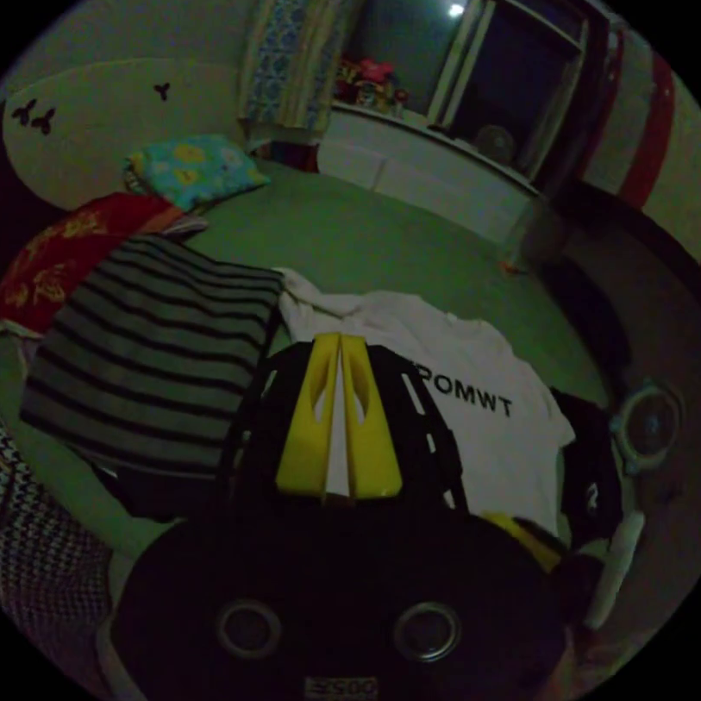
**How far does the camera sit from pixel 464,318?
(A) 70.2 cm
(B) 99.3 cm**
B

**How far does the camera sit from pixel 303,213?
(A) 235.9 cm
(B) 125.1 cm**
B

**How far does the camera sit from pixel 391,195?
(A) 739.7 cm
(B) 312.9 cm
(C) 203.5 cm
(D) 481.1 cm**
C

**How far does the camera sit from pixel 197,290?
(A) 31.2 cm
(B) 84.8 cm
(C) 139.7 cm
(D) 51.5 cm**
D

